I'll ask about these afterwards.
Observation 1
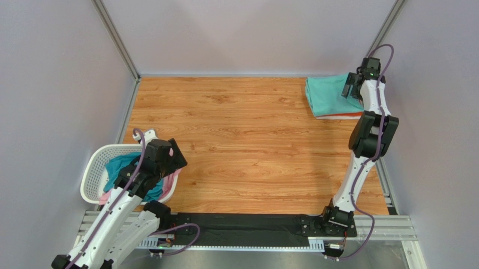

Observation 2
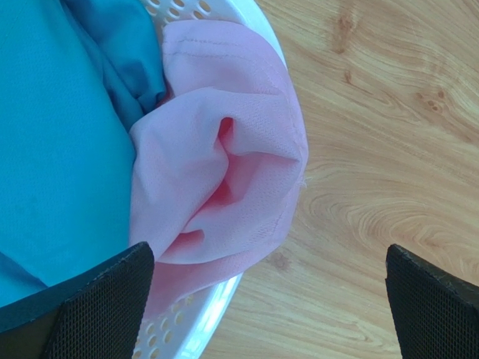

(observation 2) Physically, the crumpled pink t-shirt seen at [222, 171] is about 12.4 cm in length.
